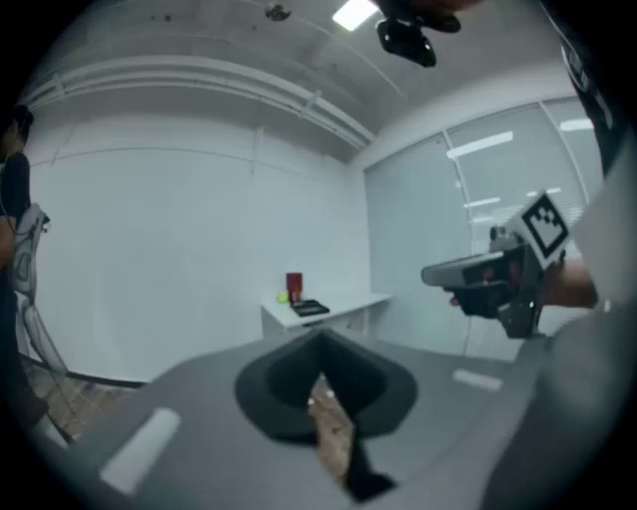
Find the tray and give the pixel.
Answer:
(311,308)

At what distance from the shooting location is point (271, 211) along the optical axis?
139.3cm

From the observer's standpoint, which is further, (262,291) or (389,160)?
(389,160)

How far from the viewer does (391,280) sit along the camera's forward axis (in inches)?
60.04

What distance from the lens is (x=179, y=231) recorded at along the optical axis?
92.9cm

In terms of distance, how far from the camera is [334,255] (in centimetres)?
181.3

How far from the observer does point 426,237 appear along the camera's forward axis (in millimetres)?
1242

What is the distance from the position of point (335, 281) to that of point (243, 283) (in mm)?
1045

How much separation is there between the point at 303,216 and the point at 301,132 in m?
1.196

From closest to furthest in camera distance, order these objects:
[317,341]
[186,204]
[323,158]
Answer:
[317,341] → [186,204] → [323,158]

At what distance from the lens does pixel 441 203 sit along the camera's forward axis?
1.115 metres

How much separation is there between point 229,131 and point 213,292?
1569 mm

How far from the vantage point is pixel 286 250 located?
4.793ft

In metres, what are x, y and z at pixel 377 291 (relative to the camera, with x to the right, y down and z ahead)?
(0.682, 0.418, 1.658)

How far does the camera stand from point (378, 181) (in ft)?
5.439

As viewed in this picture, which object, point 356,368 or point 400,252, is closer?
point 356,368

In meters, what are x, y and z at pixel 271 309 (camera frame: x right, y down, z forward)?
(-0.367, 0.413, 1.085)

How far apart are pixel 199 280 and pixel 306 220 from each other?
3.833 feet
